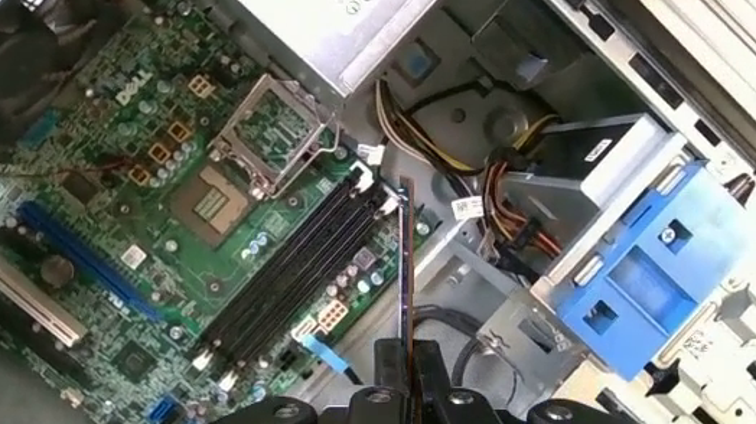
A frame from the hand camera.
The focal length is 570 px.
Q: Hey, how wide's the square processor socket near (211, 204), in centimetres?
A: 4.1cm
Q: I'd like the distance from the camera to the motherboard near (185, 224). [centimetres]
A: 36.3cm
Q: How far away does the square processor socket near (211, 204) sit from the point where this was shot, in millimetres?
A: 364mm
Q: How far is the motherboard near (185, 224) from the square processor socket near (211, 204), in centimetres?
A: 2.1cm
